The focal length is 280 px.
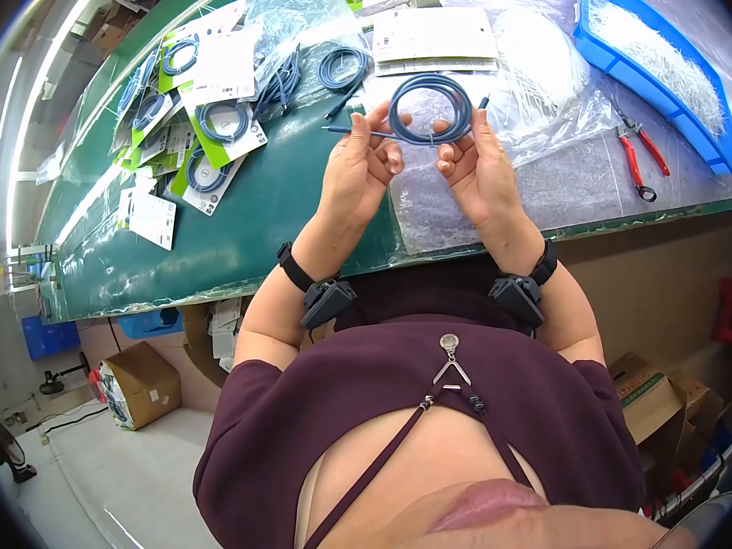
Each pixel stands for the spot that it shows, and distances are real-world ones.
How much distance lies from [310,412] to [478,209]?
0.805 feet

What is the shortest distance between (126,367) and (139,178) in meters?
1.448

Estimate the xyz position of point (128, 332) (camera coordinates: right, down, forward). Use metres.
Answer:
(-1.077, 0.269, 0.911)

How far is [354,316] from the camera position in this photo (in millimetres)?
407

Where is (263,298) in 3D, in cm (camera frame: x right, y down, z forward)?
(-13.1, 3.0, 34.0)

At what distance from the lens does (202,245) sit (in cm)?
45.7

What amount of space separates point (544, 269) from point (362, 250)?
235 mm

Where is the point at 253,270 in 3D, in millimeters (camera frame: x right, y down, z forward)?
(-183, -5, 434)

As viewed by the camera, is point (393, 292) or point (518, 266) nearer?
point (518, 266)

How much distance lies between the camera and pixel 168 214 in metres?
0.461

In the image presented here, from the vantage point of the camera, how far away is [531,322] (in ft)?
0.887

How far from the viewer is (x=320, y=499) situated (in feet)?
0.454

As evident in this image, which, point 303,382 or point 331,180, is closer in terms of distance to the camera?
point 303,382

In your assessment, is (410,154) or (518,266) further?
(410,154)

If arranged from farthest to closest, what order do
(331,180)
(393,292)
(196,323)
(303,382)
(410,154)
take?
(196,323), (393,292), (410,154), (331,180), (303,382)

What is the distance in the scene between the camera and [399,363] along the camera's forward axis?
22.1cm

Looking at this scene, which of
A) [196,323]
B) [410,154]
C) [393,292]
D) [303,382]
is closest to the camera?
[303,382]

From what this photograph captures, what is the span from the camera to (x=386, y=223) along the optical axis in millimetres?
368

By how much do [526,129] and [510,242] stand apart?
0.175 m

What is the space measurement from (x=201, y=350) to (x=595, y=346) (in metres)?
1.221

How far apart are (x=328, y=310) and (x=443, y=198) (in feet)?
0.659

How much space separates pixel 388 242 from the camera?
37.0 cm

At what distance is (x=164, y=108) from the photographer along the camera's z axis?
30.6cm
